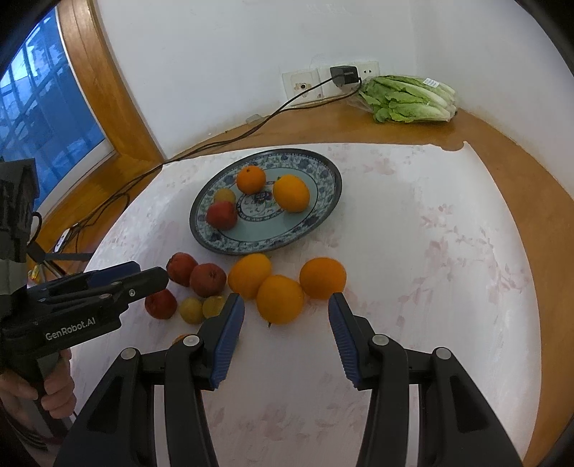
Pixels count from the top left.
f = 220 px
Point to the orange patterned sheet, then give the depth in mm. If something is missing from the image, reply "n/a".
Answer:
n/a
What's the depth to the pale cloth @ [448, 269]? If something is missing from the image, reply "n/a".
Answer:
148 millimetres
